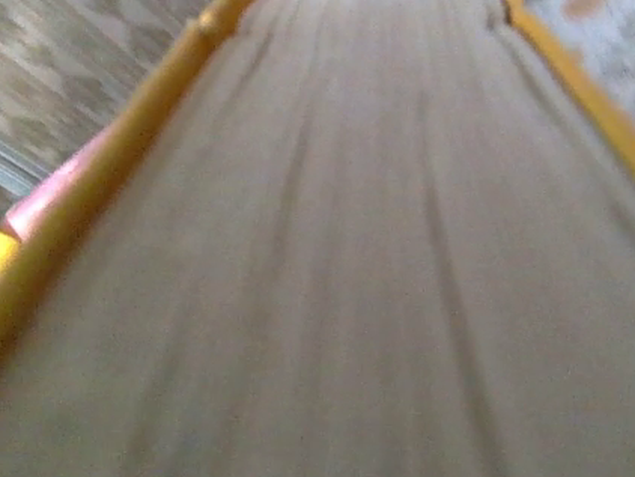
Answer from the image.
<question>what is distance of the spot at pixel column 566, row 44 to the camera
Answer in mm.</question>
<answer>About 485mm.</answer>
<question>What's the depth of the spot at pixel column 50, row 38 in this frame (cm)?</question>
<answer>About 73.7cm.</answer>
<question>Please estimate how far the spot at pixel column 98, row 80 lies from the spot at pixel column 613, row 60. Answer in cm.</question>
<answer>About 62.9cm.</answer>
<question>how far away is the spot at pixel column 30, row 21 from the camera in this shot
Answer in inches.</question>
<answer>About 28.4in.</answer>
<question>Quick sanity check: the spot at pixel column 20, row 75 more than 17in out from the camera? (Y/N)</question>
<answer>Y.</answer>
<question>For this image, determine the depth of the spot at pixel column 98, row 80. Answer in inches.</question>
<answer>About 30.9in.</answer>
